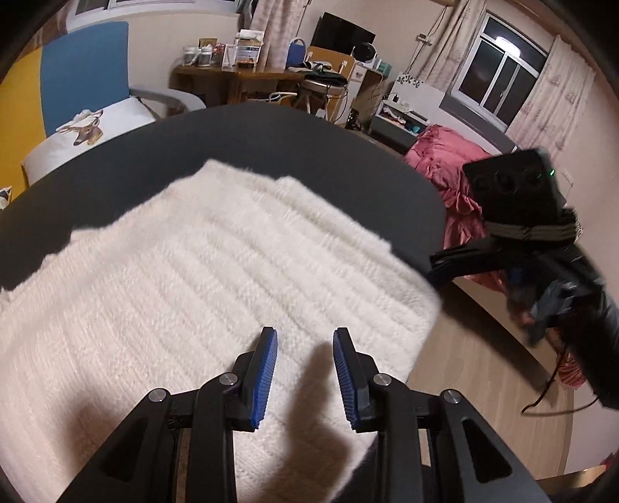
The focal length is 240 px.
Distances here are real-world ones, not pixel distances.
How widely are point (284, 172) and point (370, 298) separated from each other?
0.21 metres

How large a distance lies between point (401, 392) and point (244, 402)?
0.178ft

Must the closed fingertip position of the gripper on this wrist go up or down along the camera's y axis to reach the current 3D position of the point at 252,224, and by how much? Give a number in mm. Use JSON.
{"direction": "up", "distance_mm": 69}

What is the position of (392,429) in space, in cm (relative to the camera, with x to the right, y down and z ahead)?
(2.5, 4.6, 5.4)

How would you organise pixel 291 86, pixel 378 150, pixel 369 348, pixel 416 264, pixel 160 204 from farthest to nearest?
pixel 291 86 > pixel 378 150 > pixel 416 264 > pixel 160 204 > pixel 369 348

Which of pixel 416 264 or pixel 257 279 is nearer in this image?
pixel 257 279

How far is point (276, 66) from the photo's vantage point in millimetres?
1068

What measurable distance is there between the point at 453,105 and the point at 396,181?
248.7 centimetres

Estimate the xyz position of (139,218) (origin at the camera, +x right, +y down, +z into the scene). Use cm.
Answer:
(-13.7, -4.3, 16.0)

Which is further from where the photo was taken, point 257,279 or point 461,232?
point 461,232

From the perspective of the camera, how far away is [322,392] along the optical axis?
0.11 meters

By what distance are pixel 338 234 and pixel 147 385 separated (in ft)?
0.56

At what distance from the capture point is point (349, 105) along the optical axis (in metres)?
1.79

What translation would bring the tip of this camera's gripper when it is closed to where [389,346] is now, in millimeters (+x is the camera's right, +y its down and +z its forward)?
(55, 14, 10)

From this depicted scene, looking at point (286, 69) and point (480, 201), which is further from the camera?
point (286, 69)

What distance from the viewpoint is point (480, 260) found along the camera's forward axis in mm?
175

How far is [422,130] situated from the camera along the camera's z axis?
1.91 meters

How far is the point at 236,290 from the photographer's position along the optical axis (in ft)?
0.45

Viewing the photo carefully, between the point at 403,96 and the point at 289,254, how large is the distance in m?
2.69

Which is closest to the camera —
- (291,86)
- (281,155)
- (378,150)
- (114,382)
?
(114,382)

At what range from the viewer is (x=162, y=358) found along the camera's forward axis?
101 millimetres

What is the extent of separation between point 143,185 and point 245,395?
264 mm

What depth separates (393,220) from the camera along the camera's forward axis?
292 millimetres

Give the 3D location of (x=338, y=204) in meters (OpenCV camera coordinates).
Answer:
(0.042, -0.079, 0.279)

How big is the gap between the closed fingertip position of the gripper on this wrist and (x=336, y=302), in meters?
0.03

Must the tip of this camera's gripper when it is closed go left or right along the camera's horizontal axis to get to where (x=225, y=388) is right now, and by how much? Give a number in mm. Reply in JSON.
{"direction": "left", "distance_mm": 26}

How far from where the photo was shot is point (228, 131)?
1.127ft
